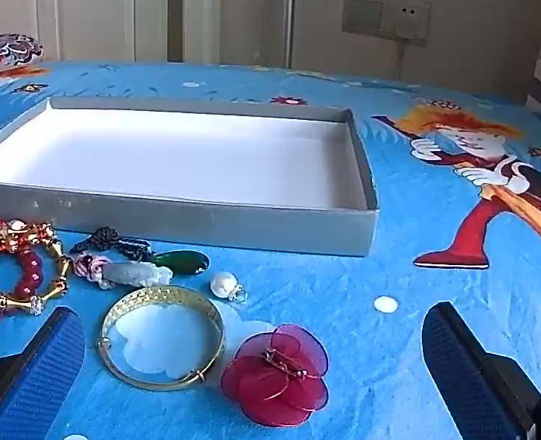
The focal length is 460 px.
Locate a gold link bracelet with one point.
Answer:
(22, 275)

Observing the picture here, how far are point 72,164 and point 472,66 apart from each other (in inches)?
30.91

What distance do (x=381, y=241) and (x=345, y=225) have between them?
0.04 metres

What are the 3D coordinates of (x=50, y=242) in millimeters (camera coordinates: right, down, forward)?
(-129, 15, 249)

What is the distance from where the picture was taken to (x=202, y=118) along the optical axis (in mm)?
399

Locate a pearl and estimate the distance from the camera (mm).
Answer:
[224,286], 230 mm

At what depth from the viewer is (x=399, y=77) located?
2.883 ft

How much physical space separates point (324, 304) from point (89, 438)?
0.13 m

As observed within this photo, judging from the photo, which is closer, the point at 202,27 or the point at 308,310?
the point at 308,310

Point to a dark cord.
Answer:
(111,241)

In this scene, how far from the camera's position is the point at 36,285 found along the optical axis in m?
0.22

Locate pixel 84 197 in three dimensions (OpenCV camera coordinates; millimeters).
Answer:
(-109, -12, 255)

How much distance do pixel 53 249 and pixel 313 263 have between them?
0.15 metres

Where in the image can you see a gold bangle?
(163, 345)

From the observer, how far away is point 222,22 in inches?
36.54

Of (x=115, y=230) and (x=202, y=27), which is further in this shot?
(x=202, y=27)

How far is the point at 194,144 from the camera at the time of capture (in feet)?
1.25

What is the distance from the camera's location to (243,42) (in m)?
0.94

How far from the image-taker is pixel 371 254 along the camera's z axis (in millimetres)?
273

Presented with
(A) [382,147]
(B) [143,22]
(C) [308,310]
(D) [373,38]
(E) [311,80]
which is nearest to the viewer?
(C) [308,310]

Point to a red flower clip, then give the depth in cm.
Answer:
(274, 374), 17.1 cm

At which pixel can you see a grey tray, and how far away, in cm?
[177,223], 26.2 cm

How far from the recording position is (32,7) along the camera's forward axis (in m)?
0.99
